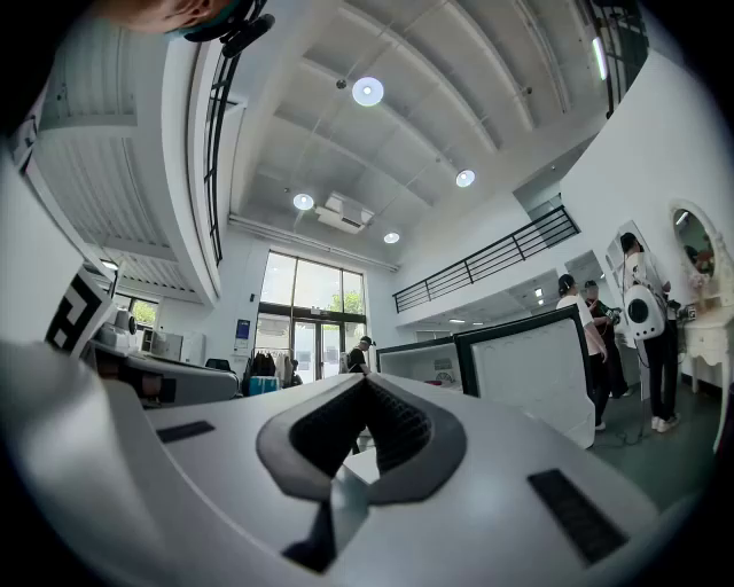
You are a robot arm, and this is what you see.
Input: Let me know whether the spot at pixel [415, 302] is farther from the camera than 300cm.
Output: Yes.
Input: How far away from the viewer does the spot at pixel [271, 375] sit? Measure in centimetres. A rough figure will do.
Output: 338cm.
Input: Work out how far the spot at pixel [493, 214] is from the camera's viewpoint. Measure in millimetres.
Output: 3924mm.
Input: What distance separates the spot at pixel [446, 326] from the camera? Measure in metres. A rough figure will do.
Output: 5.98m.
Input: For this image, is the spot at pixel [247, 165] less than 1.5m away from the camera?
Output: No.
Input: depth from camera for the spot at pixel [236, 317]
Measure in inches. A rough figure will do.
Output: 139in.
